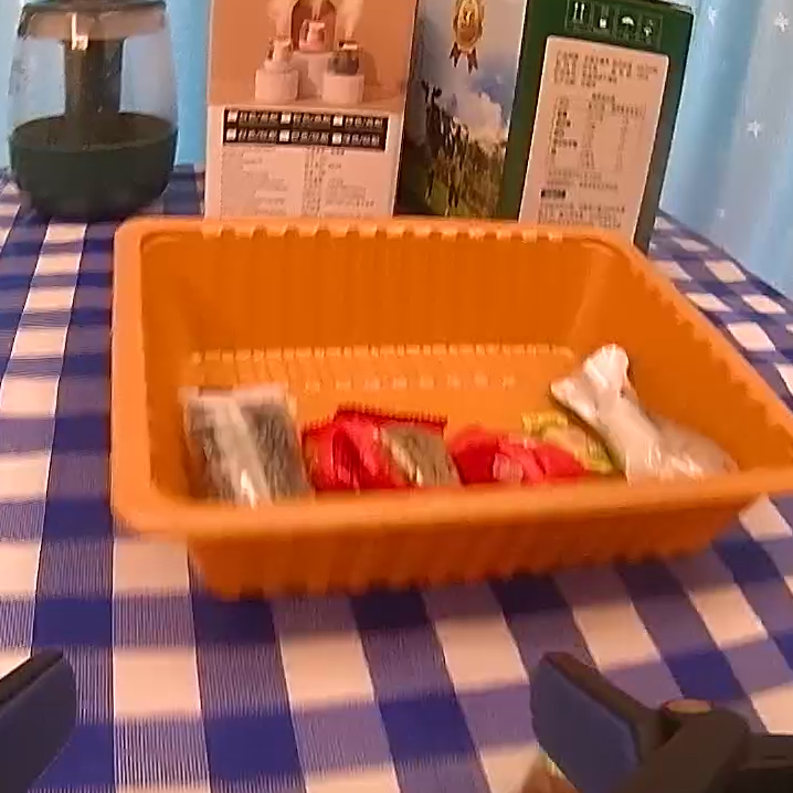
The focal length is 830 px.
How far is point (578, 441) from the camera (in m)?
0.37
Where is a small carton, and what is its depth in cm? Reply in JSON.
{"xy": [312, 45], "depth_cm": 48.8}
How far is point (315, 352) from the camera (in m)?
0.42
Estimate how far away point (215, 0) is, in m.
0.47
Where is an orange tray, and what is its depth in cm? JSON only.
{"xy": [410, 314], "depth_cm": 42.4}
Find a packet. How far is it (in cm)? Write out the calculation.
Position in the image: (244, 444)
Opposite edges: (192, 452), (296, 432)
Apparent span = sqrt((296 - 192)^2 + (452 - 432)^2) = 106 px
True span ≈ 4.1 cm
Depth = focal length * true span / apparent span = 830 * 4.1 / 106 = 32.1 cm
